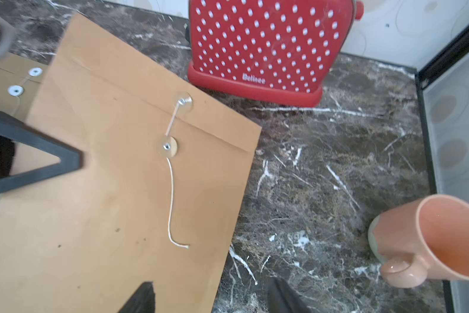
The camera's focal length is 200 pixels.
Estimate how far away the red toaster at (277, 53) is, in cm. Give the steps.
True size ≈ 24.2 cm
Edges: (192, 53), (337, 53)
Size in pixels = 337 − 192 = 145 px
Distance = focal length × true size / size in pixels = 200 × 24.2 / 145 = 33.4 cm
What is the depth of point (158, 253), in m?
0.225
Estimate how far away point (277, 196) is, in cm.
34.3
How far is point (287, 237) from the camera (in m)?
0.317
